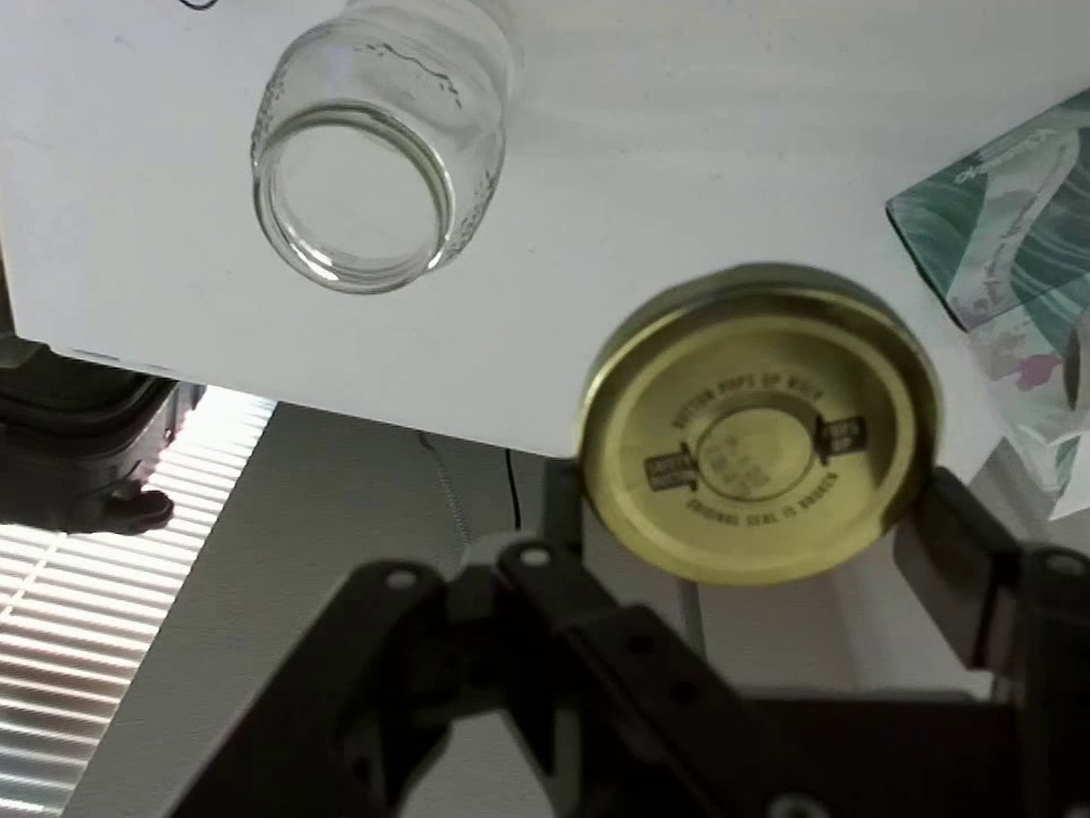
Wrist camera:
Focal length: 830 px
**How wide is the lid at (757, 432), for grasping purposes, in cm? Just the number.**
6.3

